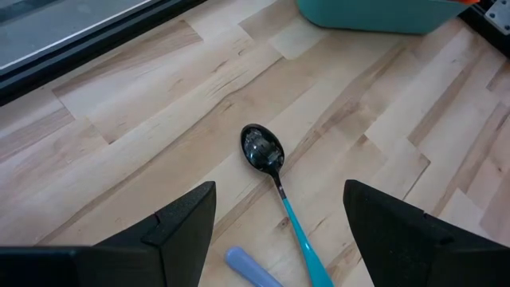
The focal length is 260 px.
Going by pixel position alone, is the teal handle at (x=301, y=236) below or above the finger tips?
The teal handle at (x=301, y=236) appears below the finger tips in the photo.
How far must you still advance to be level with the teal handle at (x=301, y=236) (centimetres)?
The teal handle at (x=301, y=236): 11.8 centimetres.
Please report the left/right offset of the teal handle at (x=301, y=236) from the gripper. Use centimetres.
For the teal handle at (x=301, y=236): 3.4 centimetres to the right.
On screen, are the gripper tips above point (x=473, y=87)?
No.
